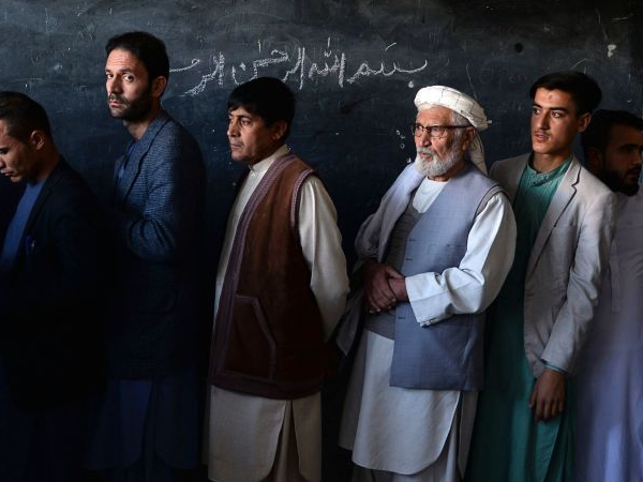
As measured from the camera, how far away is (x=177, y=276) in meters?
2.83

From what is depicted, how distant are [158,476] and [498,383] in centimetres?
113

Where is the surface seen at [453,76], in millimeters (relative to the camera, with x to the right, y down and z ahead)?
(509, -631, 3624)

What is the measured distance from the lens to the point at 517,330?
304 cm

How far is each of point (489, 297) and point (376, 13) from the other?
1.32m

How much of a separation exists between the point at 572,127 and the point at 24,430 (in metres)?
1.95

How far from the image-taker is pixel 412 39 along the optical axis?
359cm

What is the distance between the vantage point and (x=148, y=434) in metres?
2.83

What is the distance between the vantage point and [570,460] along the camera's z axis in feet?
10.2

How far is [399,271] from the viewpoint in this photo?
116 inches

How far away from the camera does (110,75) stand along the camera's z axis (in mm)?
2841

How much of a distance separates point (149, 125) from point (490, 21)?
1.49 m

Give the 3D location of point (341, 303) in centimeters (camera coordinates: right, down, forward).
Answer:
(6, 19, 285)

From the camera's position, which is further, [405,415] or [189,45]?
[189,45]

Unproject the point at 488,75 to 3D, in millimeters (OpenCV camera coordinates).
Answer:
(645, -639, 3644)

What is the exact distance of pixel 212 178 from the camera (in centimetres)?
353

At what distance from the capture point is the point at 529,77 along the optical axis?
12.0 ft

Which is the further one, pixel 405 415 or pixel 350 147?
pixel 350 147

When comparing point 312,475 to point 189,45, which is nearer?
point 312,475

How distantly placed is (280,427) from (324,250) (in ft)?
1.81

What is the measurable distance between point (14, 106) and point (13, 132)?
76 millimetres
